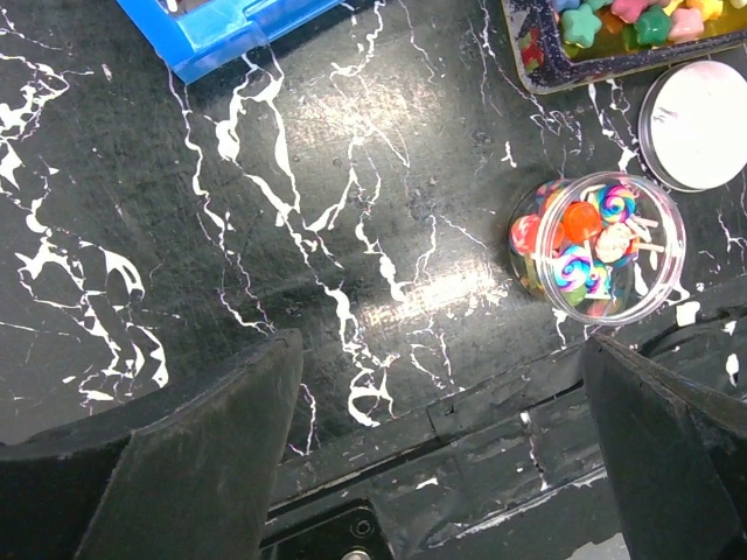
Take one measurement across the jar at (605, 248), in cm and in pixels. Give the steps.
Physical span ≈ 9.8 cm
Opposite edges: (509, 248), (685, 248)
Span in pixels = 685 - 509 = 176 px
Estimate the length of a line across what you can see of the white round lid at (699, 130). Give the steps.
Physical span ≈ 8.1 cm
Opposite edges: (699, 62), (699, 189)
Span in pixels = 189 - 62 = 127 px
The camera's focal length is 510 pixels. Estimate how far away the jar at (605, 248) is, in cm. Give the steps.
Distance from the camera = focal length * physical span / span in pixels = 510 * 9.8 / 176 = 28.4 cm
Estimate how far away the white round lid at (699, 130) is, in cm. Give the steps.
Distance from the camera = focal length * physical span / span in pixels = 510 * 8.1 / 127 = 32.5 cm
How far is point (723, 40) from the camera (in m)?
0.280
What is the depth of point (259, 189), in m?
0.276
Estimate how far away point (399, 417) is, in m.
0.316
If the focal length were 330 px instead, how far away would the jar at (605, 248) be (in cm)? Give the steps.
Distance from the camera = focal length * physical span / span in pixels = 330 * 9.8 / 176 = 18.4 cm
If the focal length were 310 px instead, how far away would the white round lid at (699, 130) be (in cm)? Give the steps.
Distance from the camera = focal length * physical span / span in pixels = 310 * 8.1 / 127 = 19.8 cm
